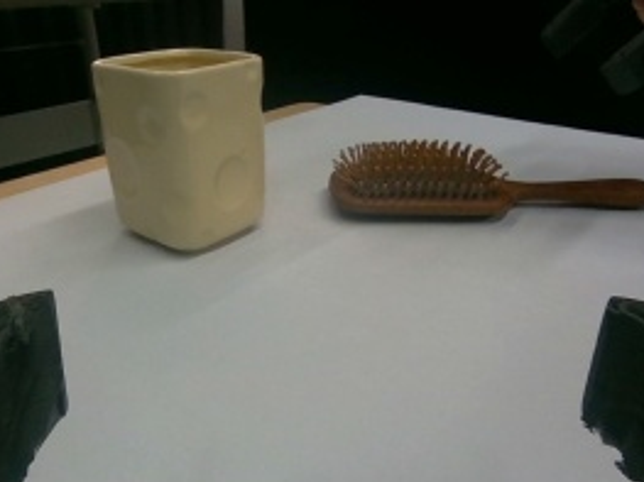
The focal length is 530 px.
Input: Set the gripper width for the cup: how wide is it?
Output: 9.8 cm
